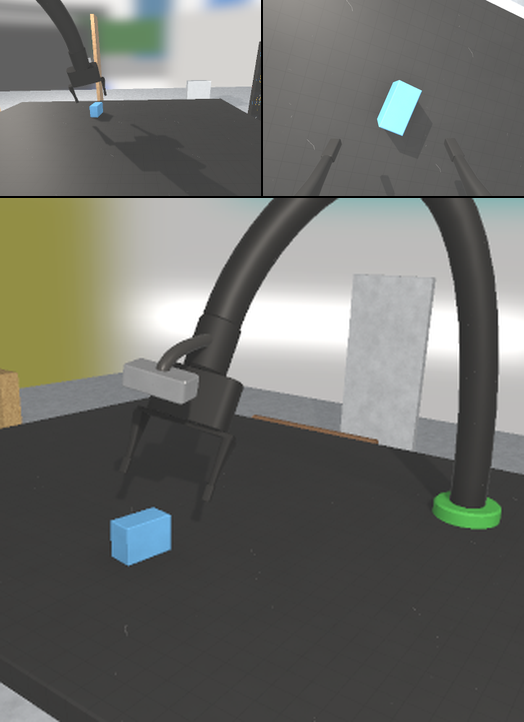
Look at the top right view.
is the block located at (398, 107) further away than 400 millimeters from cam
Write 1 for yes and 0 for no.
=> 0
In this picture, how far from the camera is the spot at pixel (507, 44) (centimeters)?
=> 22.9 centimeters.
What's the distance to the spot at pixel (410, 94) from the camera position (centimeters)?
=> 15.5 centimeters.
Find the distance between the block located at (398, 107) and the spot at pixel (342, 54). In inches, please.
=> 4.3 inches.
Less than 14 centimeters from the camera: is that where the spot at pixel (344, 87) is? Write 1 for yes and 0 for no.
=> 0
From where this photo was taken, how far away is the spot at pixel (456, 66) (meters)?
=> 0.214 meters.
